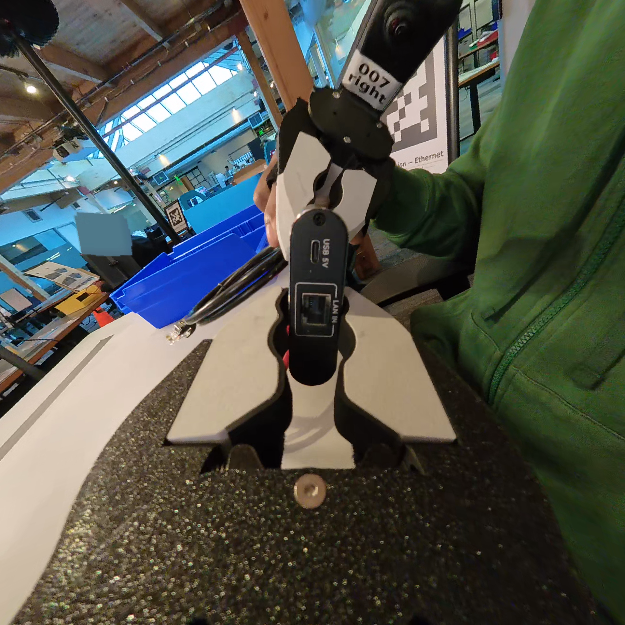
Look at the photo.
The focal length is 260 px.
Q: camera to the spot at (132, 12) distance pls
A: 3408 millimeters
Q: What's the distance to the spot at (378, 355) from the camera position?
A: 86 millimeters
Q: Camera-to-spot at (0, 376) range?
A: 1513 millimeters
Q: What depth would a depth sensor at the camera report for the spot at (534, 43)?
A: 234 millimeters
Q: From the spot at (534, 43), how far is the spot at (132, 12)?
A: 5466 millimeters
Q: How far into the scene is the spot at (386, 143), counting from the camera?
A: 208 millimeters
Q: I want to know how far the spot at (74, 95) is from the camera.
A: 4575 millimeters
